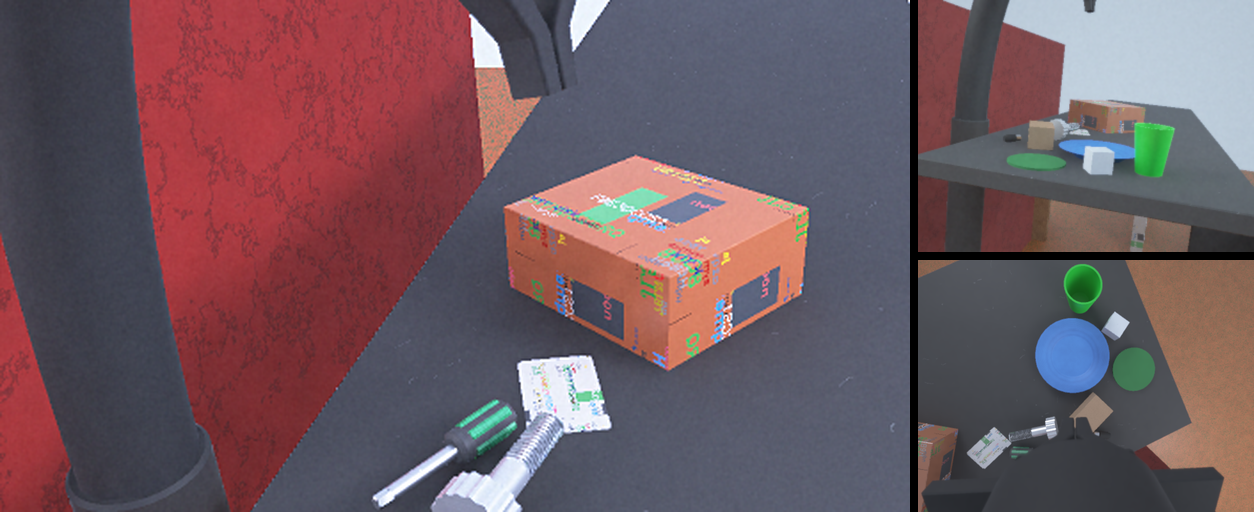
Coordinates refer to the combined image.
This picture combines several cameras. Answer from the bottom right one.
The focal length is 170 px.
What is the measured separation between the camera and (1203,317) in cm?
140.5

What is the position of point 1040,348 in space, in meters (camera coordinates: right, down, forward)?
(-0.096, -0.080, 0.362)

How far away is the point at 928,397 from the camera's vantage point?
1.178 feet

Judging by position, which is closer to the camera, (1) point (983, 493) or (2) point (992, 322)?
(1) point (983, 493)

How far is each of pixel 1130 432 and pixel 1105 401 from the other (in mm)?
96

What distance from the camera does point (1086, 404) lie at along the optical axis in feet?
1.181

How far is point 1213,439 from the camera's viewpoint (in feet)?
4.985

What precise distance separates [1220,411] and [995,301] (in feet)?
5.861

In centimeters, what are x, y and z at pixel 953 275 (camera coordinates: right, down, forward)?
(-27.3, -22.8, 34.2)

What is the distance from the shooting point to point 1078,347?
0.382 m

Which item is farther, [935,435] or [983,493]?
[935,435]

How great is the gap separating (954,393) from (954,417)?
54 millimetres

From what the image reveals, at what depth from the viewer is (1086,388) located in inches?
14.96

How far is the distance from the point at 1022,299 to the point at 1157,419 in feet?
1.354

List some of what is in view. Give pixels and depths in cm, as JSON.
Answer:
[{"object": "bolt", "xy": [1037, 431], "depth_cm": 36.1}, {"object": "box", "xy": [1093, 411], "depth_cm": 35.7}, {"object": "plug", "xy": [1103, 434], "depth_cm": 39.6}, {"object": "card", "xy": [989, 448], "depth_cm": 38.4}, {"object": "plate", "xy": [1072, 355], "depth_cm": 38.2}, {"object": "cube", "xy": [1115, 326], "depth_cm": 35.3}]

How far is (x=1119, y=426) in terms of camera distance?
1.361 feet

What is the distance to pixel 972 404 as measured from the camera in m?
0.371
